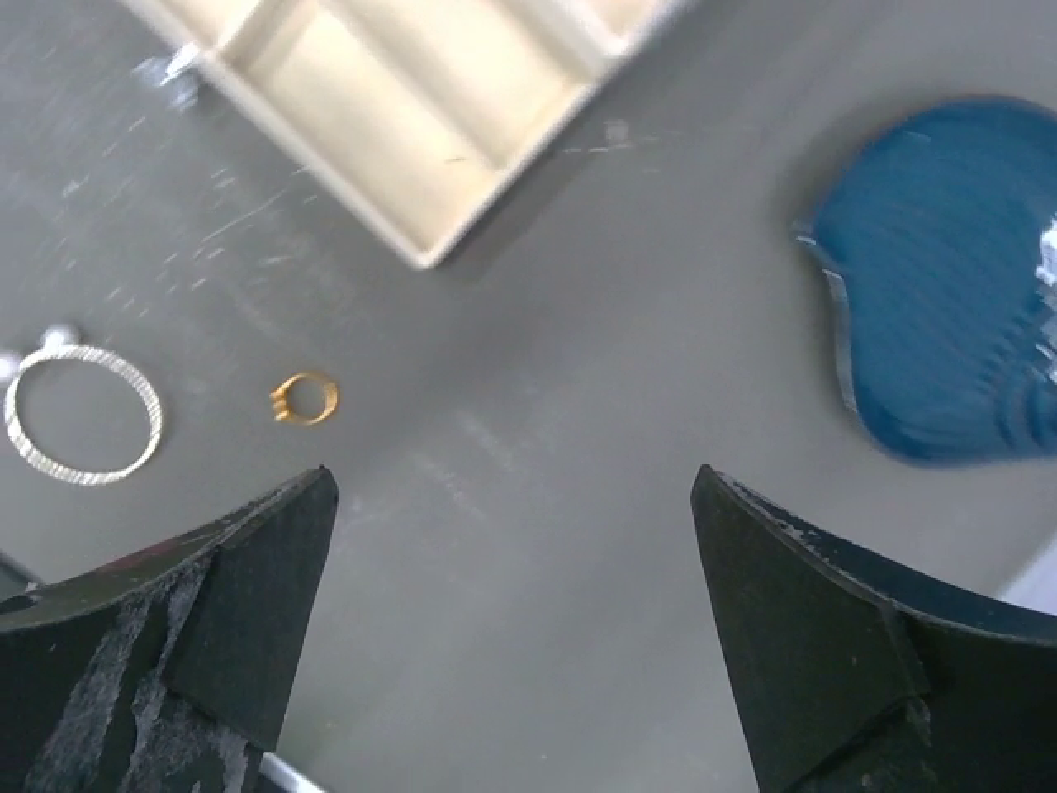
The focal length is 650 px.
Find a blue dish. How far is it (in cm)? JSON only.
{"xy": [933, 235], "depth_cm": 29.8}
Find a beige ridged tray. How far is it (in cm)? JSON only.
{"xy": [417, 106], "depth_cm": 26.1}
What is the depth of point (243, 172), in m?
0.257
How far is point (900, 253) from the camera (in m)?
0.299
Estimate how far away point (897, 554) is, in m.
0.340
